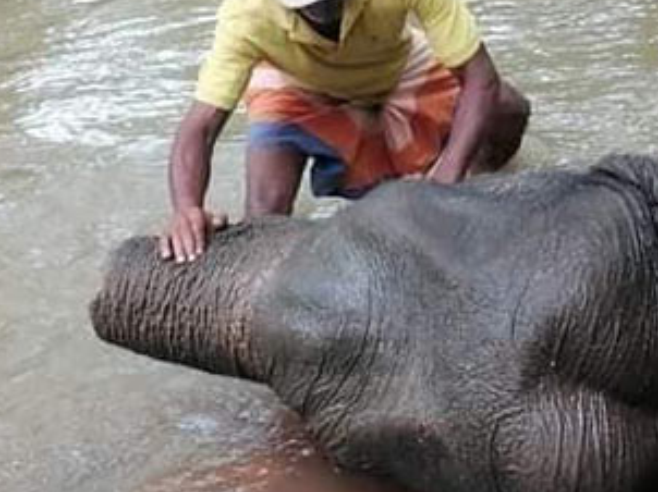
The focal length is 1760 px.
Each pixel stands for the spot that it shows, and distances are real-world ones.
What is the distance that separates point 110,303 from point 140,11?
3307 millimetres

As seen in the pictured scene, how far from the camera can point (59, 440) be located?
14.5ft

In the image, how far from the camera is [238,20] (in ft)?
15.8

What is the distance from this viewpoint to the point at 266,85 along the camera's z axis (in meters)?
5.24

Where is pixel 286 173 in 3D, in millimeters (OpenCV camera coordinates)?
(-126, -217, 5253)

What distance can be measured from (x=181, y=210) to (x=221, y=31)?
614 mm

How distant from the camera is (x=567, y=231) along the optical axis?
12.0 feet

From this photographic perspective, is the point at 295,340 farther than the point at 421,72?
No

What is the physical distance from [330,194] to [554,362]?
2.02m

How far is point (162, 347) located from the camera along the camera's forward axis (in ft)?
14.2

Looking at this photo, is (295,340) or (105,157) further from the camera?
(105,157)

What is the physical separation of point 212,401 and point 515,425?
1.23 m

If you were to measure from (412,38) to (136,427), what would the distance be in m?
1.52

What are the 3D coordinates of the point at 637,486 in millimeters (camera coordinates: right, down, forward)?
(623, 486, 3519)

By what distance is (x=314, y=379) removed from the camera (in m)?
3.89

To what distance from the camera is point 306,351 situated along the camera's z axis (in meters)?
3.90

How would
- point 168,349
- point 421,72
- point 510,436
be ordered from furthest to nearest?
point 421,72, point 168,349, point 510,436

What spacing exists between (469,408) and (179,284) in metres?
0.98

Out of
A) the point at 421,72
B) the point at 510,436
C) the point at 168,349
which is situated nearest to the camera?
the point at 510,436

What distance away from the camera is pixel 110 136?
623cm

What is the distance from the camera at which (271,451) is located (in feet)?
14.0

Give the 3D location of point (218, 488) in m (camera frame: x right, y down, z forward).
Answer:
(-0.26, 0.57, 4.12)

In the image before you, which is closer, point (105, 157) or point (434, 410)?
point (434, 410)
